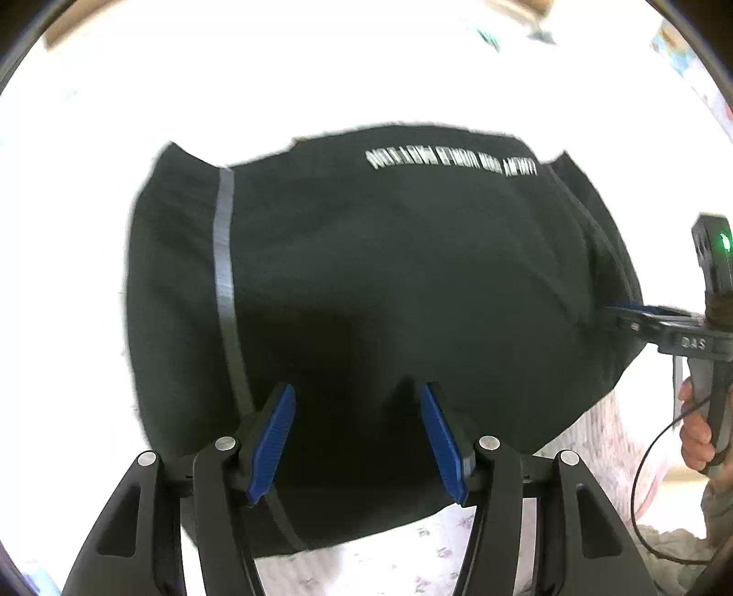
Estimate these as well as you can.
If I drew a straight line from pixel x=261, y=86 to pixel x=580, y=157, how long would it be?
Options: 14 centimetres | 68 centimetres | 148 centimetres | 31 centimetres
68 centimetres

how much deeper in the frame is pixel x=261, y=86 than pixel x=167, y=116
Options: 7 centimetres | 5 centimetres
5 centimetres

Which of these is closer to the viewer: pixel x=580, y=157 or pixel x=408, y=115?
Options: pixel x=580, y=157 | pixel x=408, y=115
pixel x=408, y=115

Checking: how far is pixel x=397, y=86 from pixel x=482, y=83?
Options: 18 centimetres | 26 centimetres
26 centimetres

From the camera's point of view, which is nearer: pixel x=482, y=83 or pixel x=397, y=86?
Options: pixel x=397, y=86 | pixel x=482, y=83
pixel x=397, y=86

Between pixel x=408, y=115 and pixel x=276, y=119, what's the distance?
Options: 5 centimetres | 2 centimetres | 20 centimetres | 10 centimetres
20 centimetres

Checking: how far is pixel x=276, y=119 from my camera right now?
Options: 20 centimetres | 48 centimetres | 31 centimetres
31 centimetres

